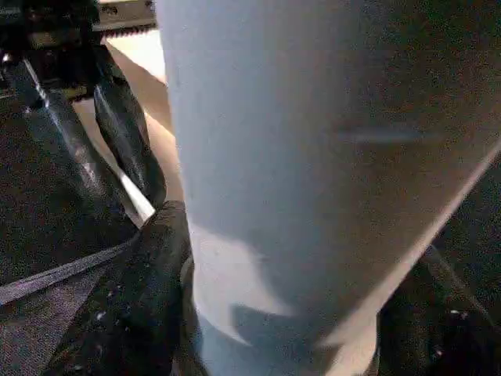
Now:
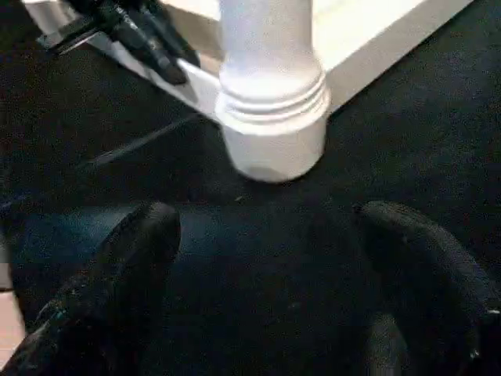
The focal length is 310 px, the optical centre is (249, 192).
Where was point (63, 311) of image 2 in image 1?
on the gripper
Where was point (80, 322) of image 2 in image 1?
on the gripper
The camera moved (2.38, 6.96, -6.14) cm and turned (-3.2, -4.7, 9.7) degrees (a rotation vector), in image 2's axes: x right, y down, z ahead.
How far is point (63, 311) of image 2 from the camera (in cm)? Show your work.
In image 1: it moves with the camera, so can't triangulate
Estimated depth: about 6.4 cm
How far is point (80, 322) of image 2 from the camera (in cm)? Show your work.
In image 1: it moves with the camera, so can't triangulate
Estimated depth: about 6.3 cm
